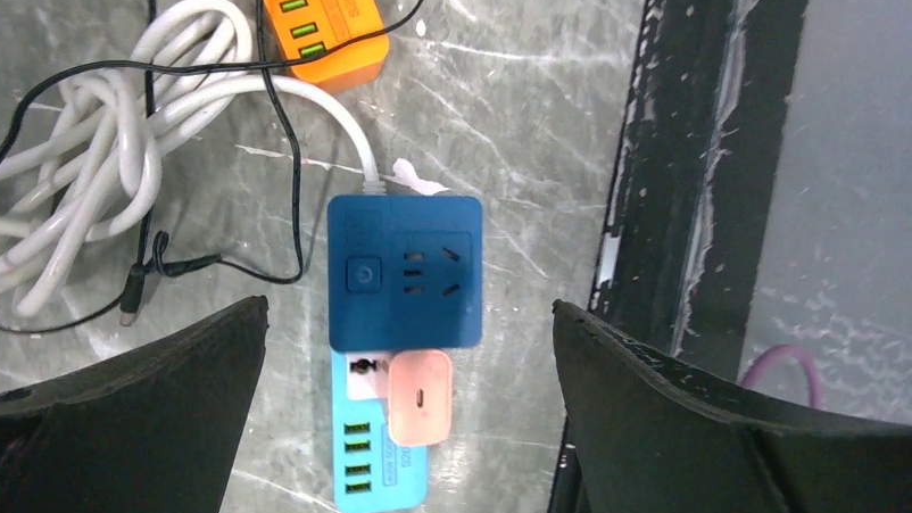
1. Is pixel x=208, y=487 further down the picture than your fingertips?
Yes.
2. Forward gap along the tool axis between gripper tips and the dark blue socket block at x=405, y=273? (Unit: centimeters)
2.9
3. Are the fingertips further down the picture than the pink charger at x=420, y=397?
No.
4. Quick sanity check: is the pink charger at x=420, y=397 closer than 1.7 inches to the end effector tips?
No.
